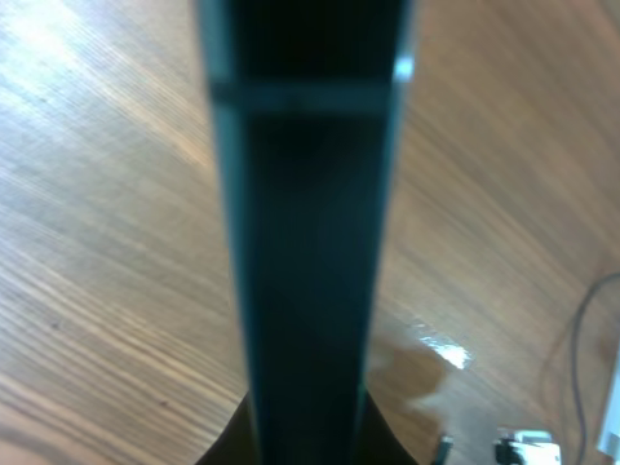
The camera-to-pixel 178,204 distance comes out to 328mm.
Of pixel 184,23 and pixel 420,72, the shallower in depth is pixel 184,23.
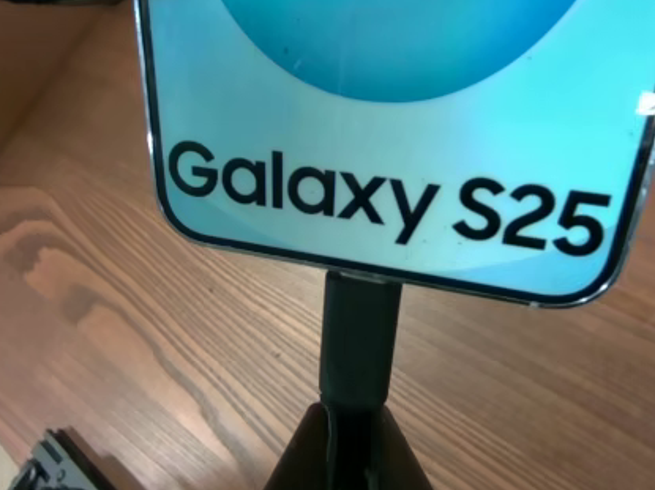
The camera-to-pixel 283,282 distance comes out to 486mm.
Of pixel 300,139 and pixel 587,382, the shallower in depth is pixel 300,139.
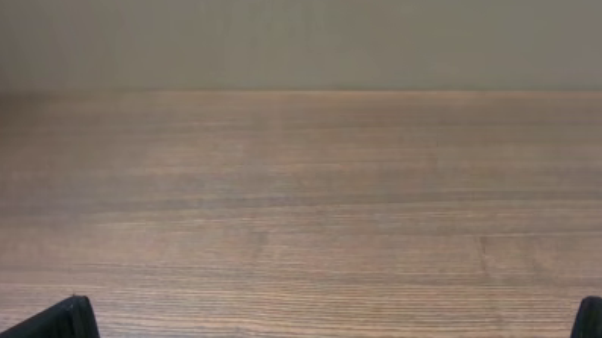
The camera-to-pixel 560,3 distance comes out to 544mm.
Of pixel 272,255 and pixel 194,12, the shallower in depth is pixel 272,255.
